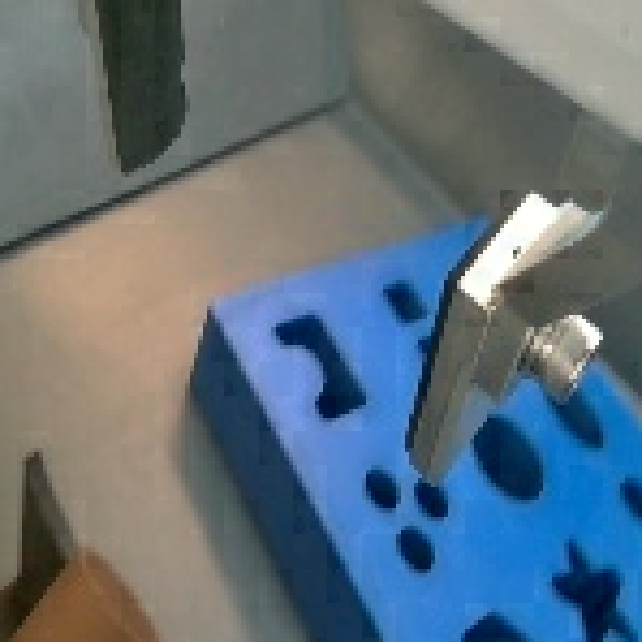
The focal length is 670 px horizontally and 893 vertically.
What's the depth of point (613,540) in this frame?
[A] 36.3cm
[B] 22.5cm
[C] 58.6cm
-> [A]
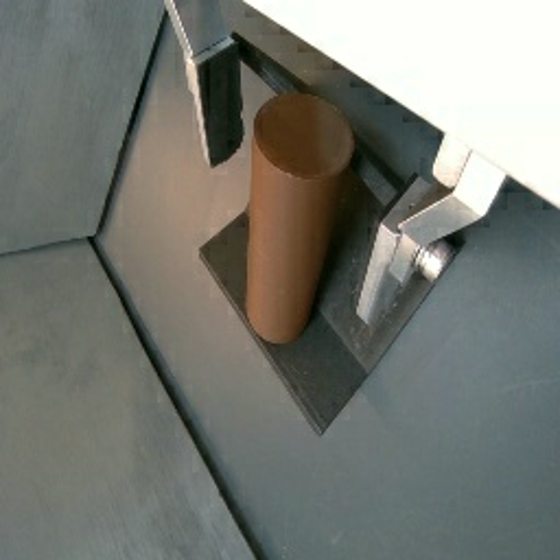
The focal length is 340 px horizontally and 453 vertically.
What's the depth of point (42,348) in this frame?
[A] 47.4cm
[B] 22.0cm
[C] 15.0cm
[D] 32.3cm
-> [D]
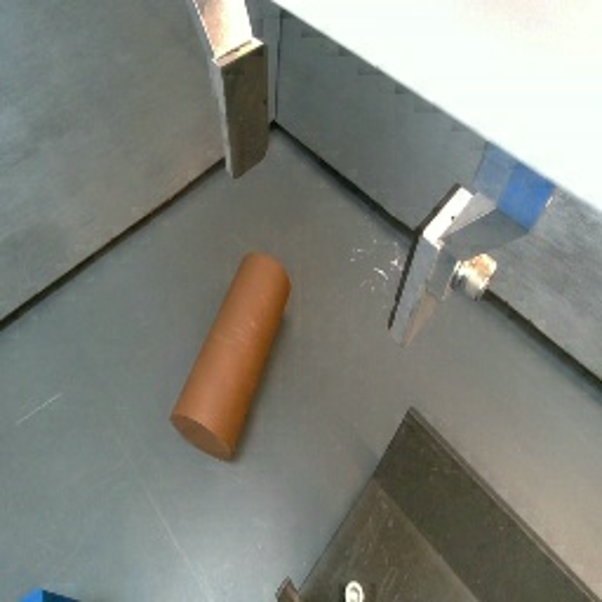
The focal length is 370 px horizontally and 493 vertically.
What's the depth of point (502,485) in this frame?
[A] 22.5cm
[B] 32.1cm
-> [A]
